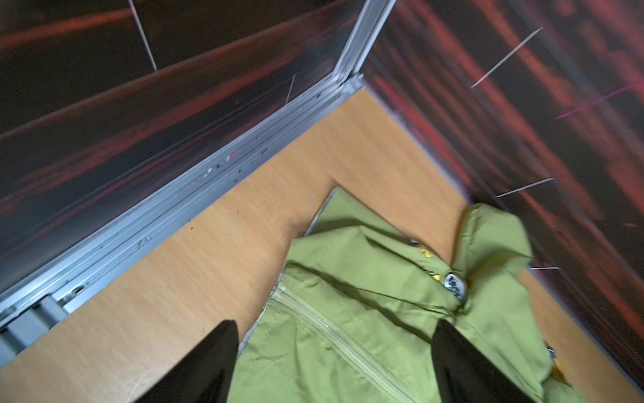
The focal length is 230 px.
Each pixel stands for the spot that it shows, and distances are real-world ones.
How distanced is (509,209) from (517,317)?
0.824 ft

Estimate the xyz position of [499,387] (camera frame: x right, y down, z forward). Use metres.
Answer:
(0.045, 0.045, 0.060)

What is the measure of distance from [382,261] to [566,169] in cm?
38.2

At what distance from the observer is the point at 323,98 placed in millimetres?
520

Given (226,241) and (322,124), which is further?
(322,124)

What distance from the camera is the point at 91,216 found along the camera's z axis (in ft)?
0.959

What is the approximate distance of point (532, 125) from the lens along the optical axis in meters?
0.411

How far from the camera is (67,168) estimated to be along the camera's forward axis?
0.734ft

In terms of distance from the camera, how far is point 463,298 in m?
0.407

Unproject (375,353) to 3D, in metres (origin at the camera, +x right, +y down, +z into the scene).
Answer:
(0.062, 0.199, 0.326)

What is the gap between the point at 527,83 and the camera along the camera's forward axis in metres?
0.382

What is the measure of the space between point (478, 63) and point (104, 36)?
1.682 ft

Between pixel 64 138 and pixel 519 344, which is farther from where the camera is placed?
pixel 519 344

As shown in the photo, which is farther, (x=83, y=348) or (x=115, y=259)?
(x=115, y=259)

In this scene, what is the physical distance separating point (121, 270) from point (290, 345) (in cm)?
23.3

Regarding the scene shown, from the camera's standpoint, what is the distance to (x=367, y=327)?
0.334 meters

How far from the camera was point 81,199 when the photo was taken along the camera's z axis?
0.264 meters

